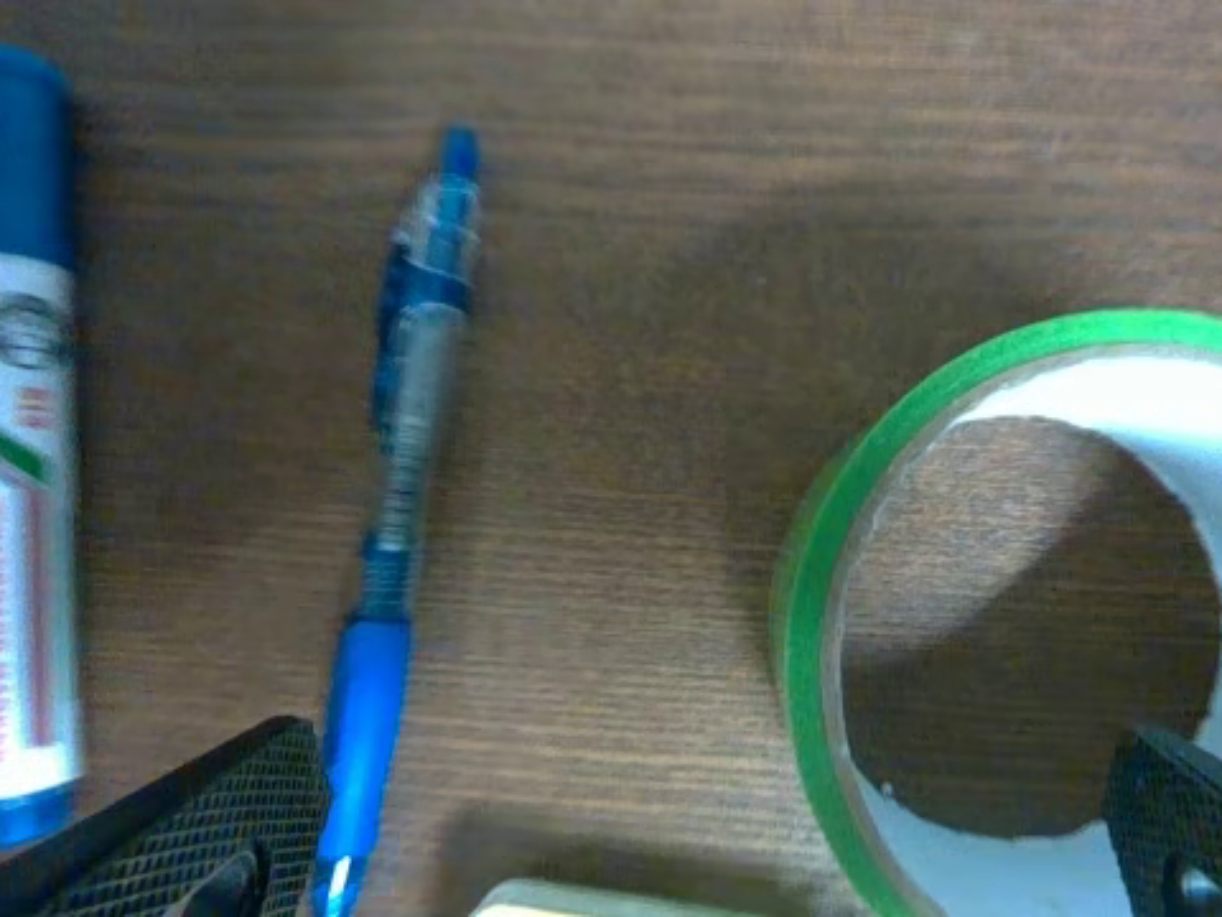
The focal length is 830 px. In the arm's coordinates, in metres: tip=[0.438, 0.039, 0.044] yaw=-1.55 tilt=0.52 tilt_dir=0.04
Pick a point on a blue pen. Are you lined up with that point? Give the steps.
Blue pen: pixel (393, 485)
Going straight down, the gripper lands at: (721, 678)
Offset right in the picture ≈ -0.057 m
Offset up in the picture ≈ 0.034 m
Picture right, in the arm's axes = (cos(yaw), sin(yaw)) = (cos(-1.55), sin(-1.55)) = (0.021, -1.000)
Picture up, in the arm's axes = (-sin(yaw), cos(yaw)) = (1.000, 0.021)
Move = offset right × picture right + offset up × picture up = -0.057 × (0.021, -1.000) + 0.034 × (1.000, 0.021) = (0.033, 0.058) m
New position = tip + move = (0.438, 0.039) + (0.033, 0.058) = (0.471, 0.097) m
Distance to move = √(0.033² + 0.058²) = 0.067 m
Lined up (within 0.02 m)? 0.067 ≥ 0.02, so no
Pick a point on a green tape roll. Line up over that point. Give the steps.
Green tape roll: pixel (1159, 610)
Going straight down, the gripper lands at: (721, 678)
Offset right in the picture ≈ 0.079 m
Offset up in the picture ≈ 0.013 m
Picture right, in the arm's axes = (cos(yaw), sin(yaw)) = (cos(-1.55), sin(-1.55)) = (0.021, -1.000)
Picture up, in the arm's axes = (-sin(yaw), cos(yaw)) = (1.000, 0.021)
Move = offset right × picture right + offset up × picture up = 0.079 × (0.021, -1.000) + 0.013 × (1.000, 0.021) = (0.015, -0.079) m
New position = tip + move = (0.438, 0.039) + (0.015, -0.079) = (0.453, -0.040) m
Distance to move = √(0.015² + (-0.079)²) = 0.080 m
Lined up already (within 0.02 m)? 0.080 ≥ 0.02, so no
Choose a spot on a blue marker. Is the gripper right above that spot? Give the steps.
Blue marker: pixel (14, 589)
Going straight down, the gripper lands at: (721, 678)
Offset right in the picture ≈ -0.121 m
Offset up in the picture ≈ 0.016 m
Picture right, in the arm's axes = (cos(yaw), sin(yaw)) = (cos(-1.55), sin(-1.55)) = (0.021, -1.000)
Picture up, in the arm's axes = (-sin(yaw), cos(yaw)) = (1.000, 0.021)
Move = offset right × picture right + offset up × picture up = -0.121 × (0.021, -1.000) + 0.016 × (1.000, 0.021) = (0.013, 0.121) m
New position = tip + move = (0.438, 0.039) + (0.013, 0.121) = (0.451, 0.160) m
Distance to move = √(0.013² + 0.121²) = 0.122 m
Lined up (within 0.02 m)? 0.122 ≥ 0.02, so no
